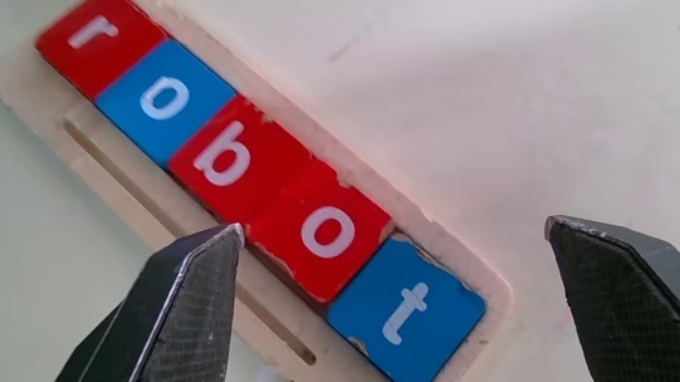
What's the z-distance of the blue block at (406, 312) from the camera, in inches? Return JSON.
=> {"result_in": 5.2}
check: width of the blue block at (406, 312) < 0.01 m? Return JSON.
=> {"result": false}
